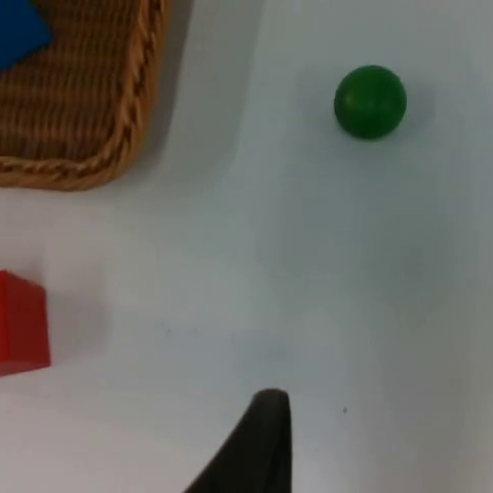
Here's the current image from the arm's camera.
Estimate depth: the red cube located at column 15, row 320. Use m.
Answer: About 0.335 meters from the camera.
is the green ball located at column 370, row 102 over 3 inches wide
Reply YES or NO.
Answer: NO
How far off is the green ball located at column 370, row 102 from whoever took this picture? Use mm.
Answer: It's roughly 370 millimeters from the lens.
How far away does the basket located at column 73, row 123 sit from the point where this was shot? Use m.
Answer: 0.392 meters from the camera.
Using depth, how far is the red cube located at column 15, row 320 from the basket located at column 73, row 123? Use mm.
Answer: Around 131 millimeters, point to point.
